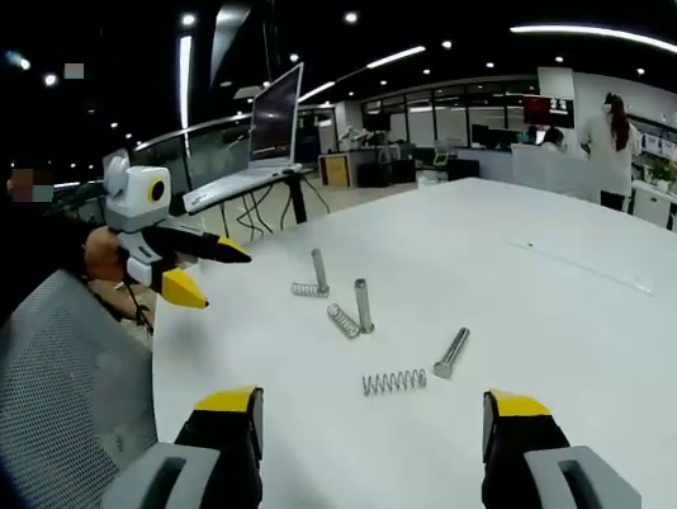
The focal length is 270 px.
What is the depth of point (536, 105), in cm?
220.5
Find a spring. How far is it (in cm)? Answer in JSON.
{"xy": [412, 378], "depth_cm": 21.6}
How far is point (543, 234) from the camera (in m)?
0.461
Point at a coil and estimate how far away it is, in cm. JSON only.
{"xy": [299, 290], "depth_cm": 36.1}
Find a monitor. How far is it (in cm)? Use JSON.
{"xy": [274, 118], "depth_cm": 55.7}
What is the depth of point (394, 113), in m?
5.383
